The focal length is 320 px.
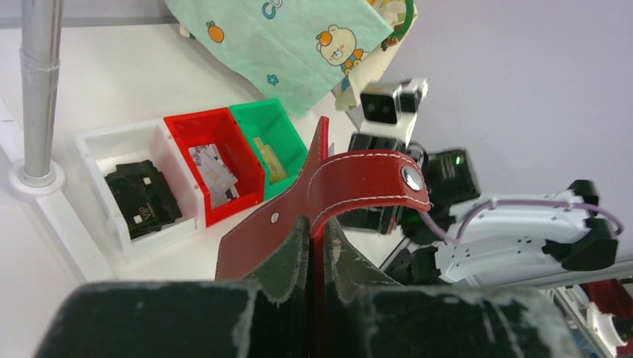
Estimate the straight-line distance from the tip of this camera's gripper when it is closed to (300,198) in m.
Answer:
0.013

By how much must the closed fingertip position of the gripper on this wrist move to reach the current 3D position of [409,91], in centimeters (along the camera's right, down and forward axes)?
(9.3, -11.1, 18.6)

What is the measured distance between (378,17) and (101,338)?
1.842 feet

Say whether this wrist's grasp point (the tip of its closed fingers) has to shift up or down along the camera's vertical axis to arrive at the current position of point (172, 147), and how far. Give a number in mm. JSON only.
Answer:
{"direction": "up", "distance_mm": 68}

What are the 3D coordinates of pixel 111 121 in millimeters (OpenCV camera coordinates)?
(-343, -96, 522)

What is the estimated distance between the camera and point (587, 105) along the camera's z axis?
2.148 feet

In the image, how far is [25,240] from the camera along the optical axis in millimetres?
399

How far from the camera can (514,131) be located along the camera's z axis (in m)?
0.752

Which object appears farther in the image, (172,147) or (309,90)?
(309,90)

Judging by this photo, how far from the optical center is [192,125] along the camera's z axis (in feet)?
1.786

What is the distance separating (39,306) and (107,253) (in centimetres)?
8.8

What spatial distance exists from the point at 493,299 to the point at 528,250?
57.6cm

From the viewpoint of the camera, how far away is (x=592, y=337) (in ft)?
4.049

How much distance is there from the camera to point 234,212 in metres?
0.548

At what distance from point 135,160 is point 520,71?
784 mm

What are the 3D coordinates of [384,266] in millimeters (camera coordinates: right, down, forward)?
(147, 203, 753)

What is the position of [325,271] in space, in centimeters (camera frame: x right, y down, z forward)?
(0.1, 2.4, 8.6)

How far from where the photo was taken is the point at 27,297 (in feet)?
1.245

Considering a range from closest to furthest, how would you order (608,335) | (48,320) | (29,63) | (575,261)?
(29,63), (48,320), (575,261), (608,335)

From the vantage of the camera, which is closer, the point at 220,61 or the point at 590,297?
the point at 220,61

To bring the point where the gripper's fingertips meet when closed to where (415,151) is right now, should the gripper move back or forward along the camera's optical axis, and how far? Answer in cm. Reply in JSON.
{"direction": "forward", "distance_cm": 22.3}

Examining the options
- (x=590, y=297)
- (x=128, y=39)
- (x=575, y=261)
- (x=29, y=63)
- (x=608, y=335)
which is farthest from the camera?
(x=590, y=297)

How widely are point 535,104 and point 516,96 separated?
4.1cm

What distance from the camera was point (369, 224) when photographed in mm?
330

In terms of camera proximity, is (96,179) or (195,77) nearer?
(96,179)

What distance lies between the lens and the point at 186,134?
554 mm

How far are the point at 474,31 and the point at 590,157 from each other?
0.372 metres
